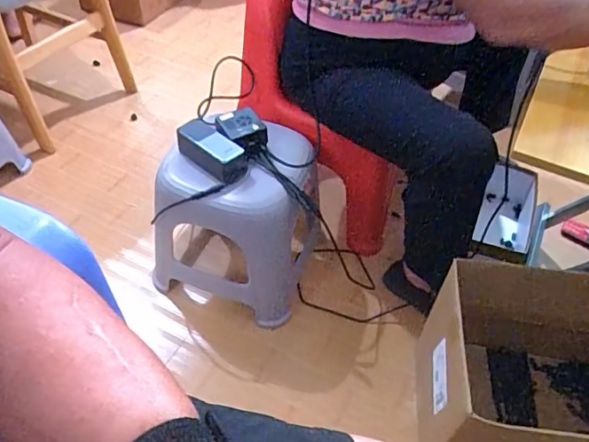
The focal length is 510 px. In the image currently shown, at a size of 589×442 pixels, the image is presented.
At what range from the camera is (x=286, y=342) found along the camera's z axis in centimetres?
106.4

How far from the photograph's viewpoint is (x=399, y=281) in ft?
3.720

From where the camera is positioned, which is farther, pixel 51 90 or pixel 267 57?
pixel 51 90

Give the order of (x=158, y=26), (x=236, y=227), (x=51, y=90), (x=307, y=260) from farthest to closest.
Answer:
1. (x=158, y=26)
2. (x=51, y=90)
3. (x=307, y=260)
4. (x=236, y=227)

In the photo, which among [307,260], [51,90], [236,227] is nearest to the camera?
[236,227]

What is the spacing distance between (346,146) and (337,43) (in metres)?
0.205

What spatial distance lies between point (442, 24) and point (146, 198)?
33.68 inches

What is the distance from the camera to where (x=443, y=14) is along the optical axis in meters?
0.899

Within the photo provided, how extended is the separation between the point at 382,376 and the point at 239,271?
0.440 meters

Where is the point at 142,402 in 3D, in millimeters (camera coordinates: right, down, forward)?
(-73, 87, 244)

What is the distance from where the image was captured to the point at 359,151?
107.4cm

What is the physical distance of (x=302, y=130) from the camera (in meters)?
1.109

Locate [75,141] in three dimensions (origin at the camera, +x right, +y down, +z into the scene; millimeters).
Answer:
(-679, -247, 1580)

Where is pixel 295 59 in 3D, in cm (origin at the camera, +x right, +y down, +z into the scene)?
(0.3, -37.0, 116.3)

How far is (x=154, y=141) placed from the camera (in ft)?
5.117

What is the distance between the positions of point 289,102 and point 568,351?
2.560ft

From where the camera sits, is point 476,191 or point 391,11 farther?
point 476,191

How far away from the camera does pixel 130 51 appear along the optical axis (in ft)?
6.609

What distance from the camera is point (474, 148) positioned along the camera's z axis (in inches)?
39.65

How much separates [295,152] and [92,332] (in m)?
0.821

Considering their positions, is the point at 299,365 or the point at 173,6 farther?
the point at 173,6

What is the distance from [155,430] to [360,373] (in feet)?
2.701

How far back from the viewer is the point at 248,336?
1070 millimetres
